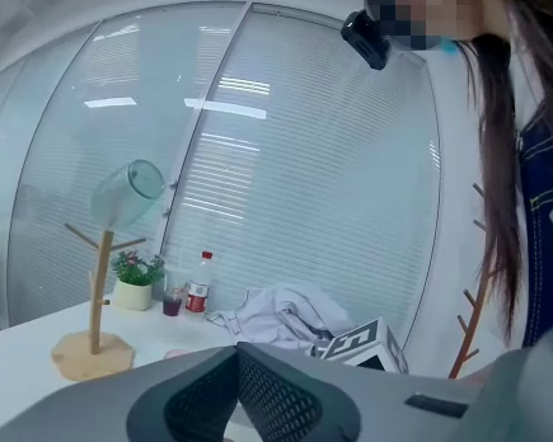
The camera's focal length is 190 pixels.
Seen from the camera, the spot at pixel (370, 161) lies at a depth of 0.762 metres.
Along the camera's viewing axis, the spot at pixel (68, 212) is 0.558 metres out.
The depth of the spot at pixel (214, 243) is 0.645 metres.
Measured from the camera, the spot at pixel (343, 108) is 0.777 metres away.
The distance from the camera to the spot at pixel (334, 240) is 0.704 metres.
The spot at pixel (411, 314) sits 0.723 metres from the camera.
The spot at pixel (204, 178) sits 0.666 metres from the camera.
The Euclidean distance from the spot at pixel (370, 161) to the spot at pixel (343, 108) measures 0.253 metres.
